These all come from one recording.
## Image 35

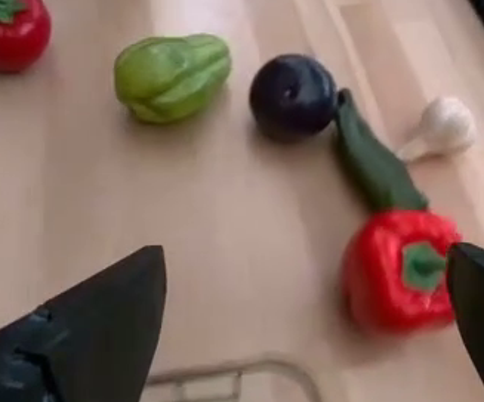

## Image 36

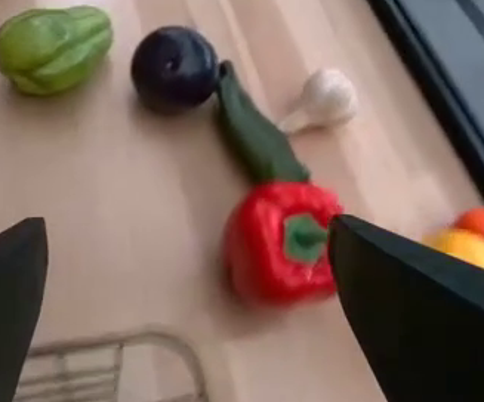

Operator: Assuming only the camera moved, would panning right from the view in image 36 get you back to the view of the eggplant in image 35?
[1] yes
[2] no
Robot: [2] no
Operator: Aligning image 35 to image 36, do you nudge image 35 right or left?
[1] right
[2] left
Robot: [2] left
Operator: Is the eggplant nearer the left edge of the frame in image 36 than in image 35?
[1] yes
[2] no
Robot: [1] yes
